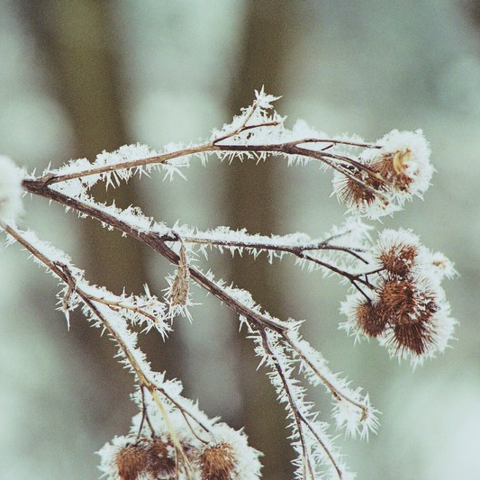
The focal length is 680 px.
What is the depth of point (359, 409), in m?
0.403
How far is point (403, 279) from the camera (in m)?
0.391
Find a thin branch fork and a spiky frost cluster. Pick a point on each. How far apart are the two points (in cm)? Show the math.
Thin branch fork: at (194, 275), depth ≈ 39.0 cm
Spiky frost cluster: at (179, 452), depth ≈ 37.3 cm
Gap in the image plane ≈ 9.7 cm
Depth gap = 39.0 - 37.3 = 1.7 cm
Straight-line distance = √(gap in the image plane² + depth gap²) = √(9.7² + 1.7²) = 9.8 cm
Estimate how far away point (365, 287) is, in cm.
41.8
